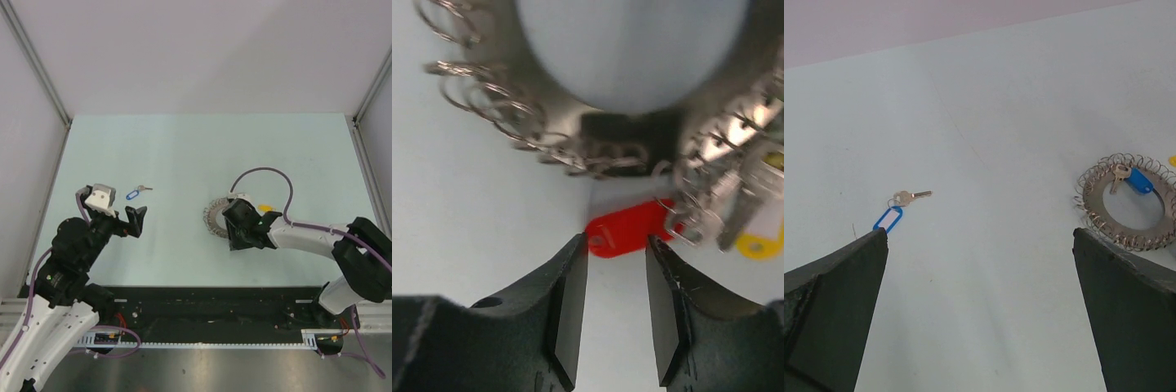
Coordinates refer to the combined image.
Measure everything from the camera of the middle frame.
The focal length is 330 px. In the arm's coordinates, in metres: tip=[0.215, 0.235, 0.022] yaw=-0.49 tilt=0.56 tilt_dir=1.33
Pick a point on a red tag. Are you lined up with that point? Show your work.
Red tag: pixel (628, 232)
Spot straight below the gripper: (618, 236)
Gap right in the picture: about 0.005 m
Gap up in the picture: about 0.001 m
Picture right, in the arm's axes = (cos(yaw), sin(yaw)) = (cos(-0.49), sin(-0.49)) = (0.882, -0.471)
Picture up, in the arm's axes = (-sin(yaw), cos(yaw)) = (0.471, 0.882)
Move = gap right * picture right + gap up * picture up = 0.005 * (0.882, -0.471) + 0.001 * (0.471, 0.882) = (0.005, -0.001) m
Target = tip + move = (0.215, 0.235) + (0.005, -0.001) = (0.220, 0.234) m
Distance to move = sqrt(0.005^2 + (-0.001)^2) = 0.005 m
Lined up (within 0.02 m)? 0.005 < 0.02, so yes
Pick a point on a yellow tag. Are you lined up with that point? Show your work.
Yellow tag: pixel (771, 240)
Spot straight below the gripper: (618, 236)
Gap right in the picture: about 0.070 m
Gap up in the picture: about -0.001 m
Picture right, in the arm's axes = (cos(yaw), sin(yaw)) = (cos(-0.49), sin(-0.49)) = (0.882, -0.471)
Picture up, in the arm's axes = (-sin(yaw), cos(yaw)) = (0.471, 0.882)
Move = gap right * picture right + gap up * picture up = 0.070 * (0.882, -0.471) + (-0.001) * (0.471, 0.882) = (0.061, -0.034) m
Target = tip + move = (0.215, 0.235) + (0.061, -0.034) = (0.276, 0.201) m
Distance to move = sqrt(0.061^2 + (-0.034)^2) = 0.070 m
Lined up (within 0.02 m)? 0.070 >= 0.02, so no
